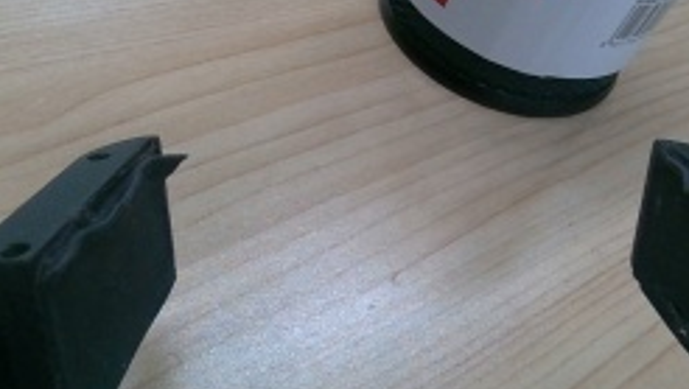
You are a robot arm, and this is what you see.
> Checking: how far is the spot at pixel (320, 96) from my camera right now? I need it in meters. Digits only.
0.166
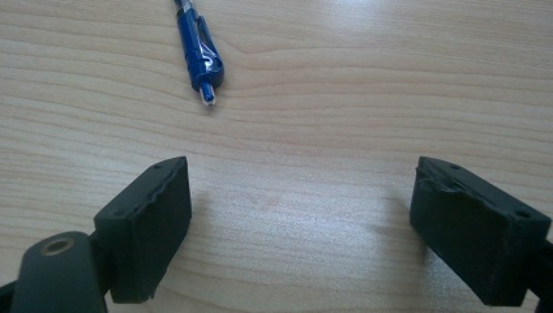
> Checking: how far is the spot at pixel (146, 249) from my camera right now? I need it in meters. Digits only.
0.065
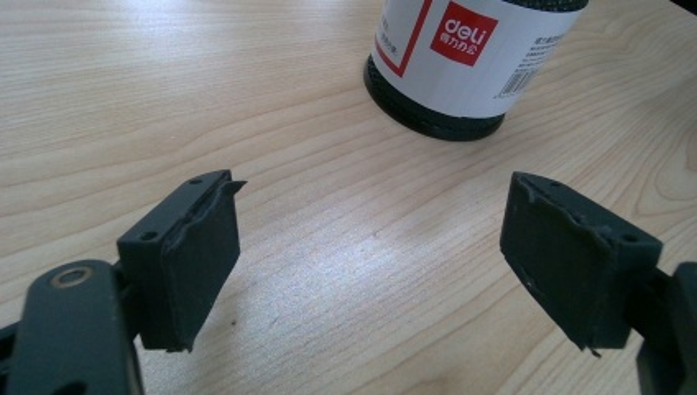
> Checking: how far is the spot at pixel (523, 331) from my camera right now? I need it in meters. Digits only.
0.130
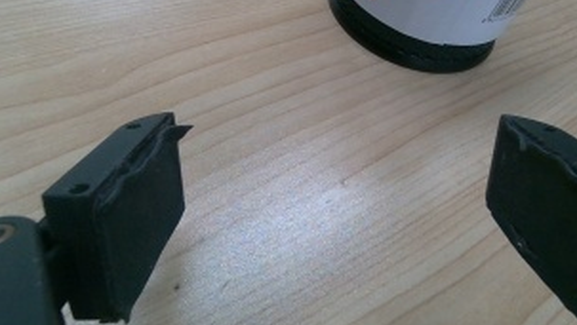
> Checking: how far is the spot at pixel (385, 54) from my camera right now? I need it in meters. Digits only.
0.172
